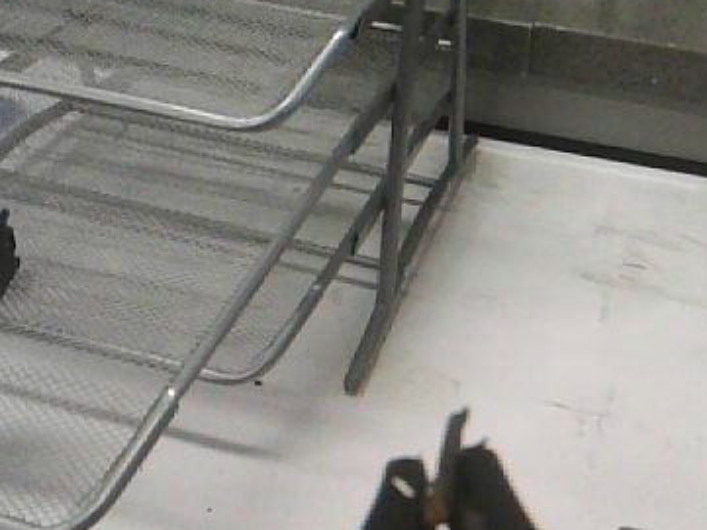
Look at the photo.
the spot at (459, 278) depth estimate: 58.2 cm
range to the spot at (668, 439): 47.6 cm
nearer to lens (the spot at (459, 249) / the spot at (578, 478)): the spot at (578, 478)
the spot at (629, 286) z distance from camera: 58.1 cm
